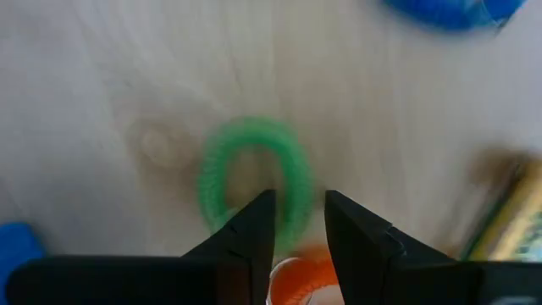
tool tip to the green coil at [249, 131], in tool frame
19 mm left / 29 mm up / 1 mm forward
